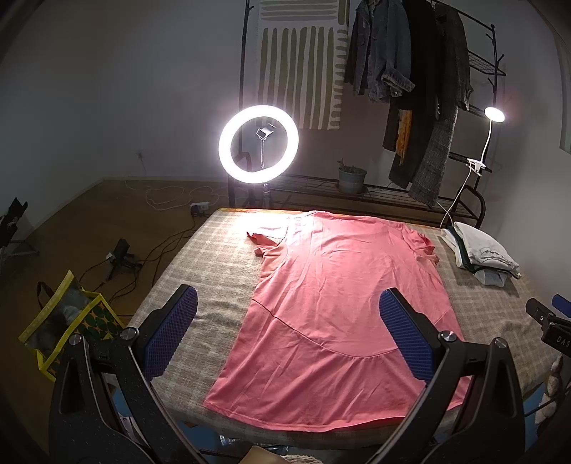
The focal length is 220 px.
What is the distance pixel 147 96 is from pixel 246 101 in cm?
126.5

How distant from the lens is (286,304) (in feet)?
1.396

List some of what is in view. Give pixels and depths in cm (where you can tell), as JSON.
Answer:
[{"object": "clip lamp", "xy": [494, 116]}, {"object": "checked table cover", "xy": [214, 264], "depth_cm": 53.6}, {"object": "yellow bag", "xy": [68, 321]}, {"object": "pink T-shirt", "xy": [332, 303], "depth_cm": 42.7}, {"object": "potted plant", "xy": [352, 177], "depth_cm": 110.2}, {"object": "bright ring light", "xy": [259, 145]}]

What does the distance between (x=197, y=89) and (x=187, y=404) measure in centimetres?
189.9

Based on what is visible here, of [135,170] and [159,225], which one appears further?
[135,170]

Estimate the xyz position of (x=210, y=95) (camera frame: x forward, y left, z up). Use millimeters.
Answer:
(1440, 586, 1039)

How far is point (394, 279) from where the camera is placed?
48.7 cm

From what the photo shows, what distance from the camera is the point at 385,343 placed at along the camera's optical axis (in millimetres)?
330

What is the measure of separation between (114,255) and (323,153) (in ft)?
4.844

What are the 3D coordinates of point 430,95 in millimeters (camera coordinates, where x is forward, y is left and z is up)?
(636, -594, 539)

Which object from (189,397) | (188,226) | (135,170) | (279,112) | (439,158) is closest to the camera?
(189,397)

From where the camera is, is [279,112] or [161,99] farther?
[161,99]

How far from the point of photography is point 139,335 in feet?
0.211

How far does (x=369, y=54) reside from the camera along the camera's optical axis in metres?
0.716

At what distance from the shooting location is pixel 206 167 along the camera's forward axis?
1794 millimetres

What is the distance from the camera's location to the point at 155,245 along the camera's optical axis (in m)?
1.115

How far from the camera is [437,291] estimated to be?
442 mm

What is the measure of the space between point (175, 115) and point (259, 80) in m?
1.054
